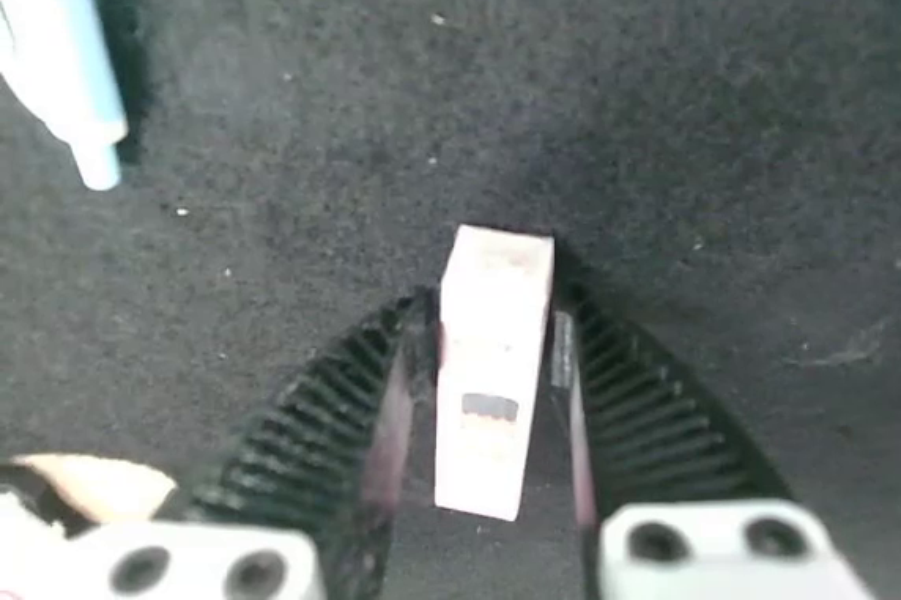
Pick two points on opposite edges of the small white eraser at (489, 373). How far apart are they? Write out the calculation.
Physical span ≈ 1.7 cm
Edge pixels: (440, 367), (537, 379)
Span in the image = √((537 − 440)² + (379 − 367)²) = 98 px
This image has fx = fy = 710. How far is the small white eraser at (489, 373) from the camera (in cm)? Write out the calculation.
Depth = focal length × physical span / span in the image = 710 × 1.7 / 98 = 12.3 cm
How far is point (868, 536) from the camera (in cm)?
14.3
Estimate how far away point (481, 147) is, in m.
0.109
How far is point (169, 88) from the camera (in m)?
0.113
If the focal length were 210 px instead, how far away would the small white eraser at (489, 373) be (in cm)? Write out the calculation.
Depth = focal length × physical span / span in the image = 210 × 1.7 / 98 = 3.6 cm
